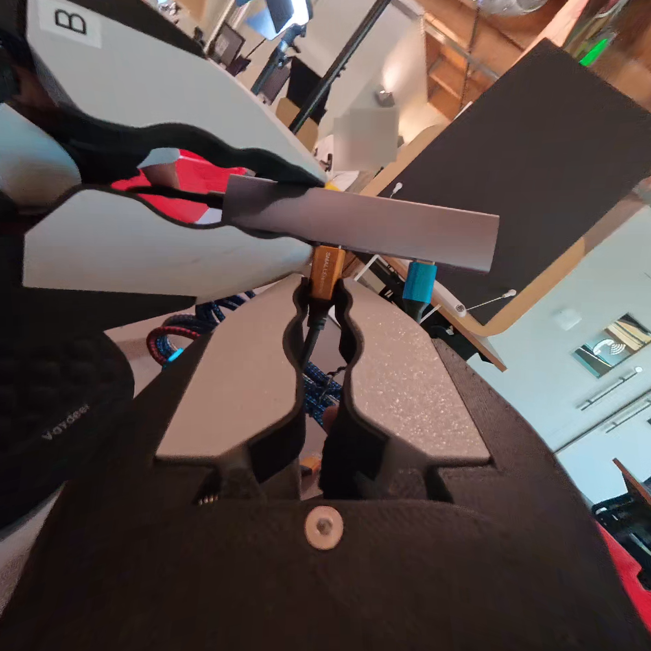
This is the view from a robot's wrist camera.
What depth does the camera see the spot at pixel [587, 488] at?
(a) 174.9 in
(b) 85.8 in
(a) 174.9 in
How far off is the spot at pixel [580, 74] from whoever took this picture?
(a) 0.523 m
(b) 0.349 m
(a) 0.523 m
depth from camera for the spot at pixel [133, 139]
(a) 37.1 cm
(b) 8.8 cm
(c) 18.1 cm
(b) 8.8 cm
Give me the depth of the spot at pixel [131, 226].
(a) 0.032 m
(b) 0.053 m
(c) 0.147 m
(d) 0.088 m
(d) 0.088 m
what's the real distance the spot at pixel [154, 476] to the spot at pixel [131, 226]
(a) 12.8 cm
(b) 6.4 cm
(b) 6.4 cm
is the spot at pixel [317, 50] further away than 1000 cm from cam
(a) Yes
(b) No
(b) No
